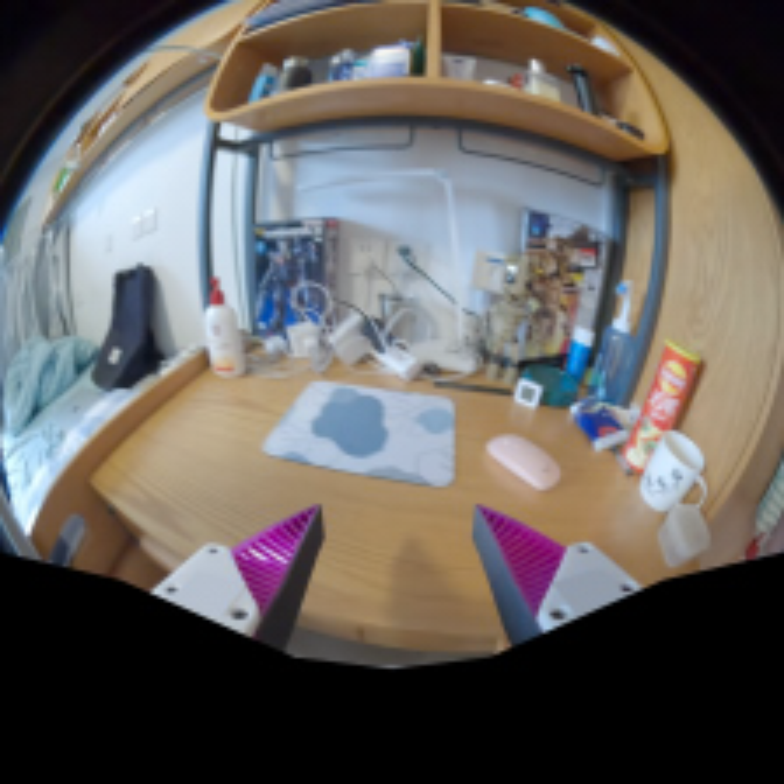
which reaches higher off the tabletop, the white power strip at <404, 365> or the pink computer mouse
the white power strip
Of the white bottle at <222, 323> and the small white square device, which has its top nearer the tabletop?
the small white square device
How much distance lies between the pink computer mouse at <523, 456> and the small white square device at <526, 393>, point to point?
184 mm
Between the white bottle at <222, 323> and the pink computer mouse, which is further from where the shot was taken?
the white bottle
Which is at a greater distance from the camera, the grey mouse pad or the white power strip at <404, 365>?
the white power strip
